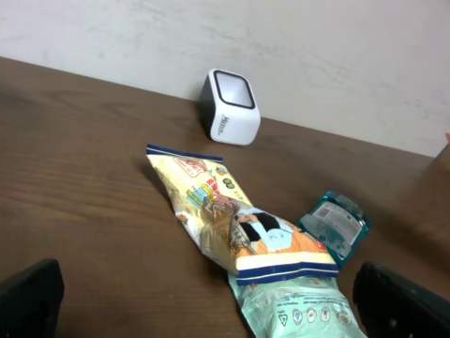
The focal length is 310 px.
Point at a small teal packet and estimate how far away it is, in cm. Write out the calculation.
Location: (338, 224)
Opposite edges: (317, 205), (357, 244)
Size in pixels = √((357 − 317)² + (244 − 205)²) = 56 px
Actual size ≈ 6.6 cm
Distance = focal length × actual size / size in pixels = 310 × 6.6 / 56 = 36.5 cm
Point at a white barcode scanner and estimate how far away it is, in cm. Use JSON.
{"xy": [230, 116], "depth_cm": 49.0}
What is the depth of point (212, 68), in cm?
59.4
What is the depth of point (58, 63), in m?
0.521
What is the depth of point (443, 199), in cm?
68.6
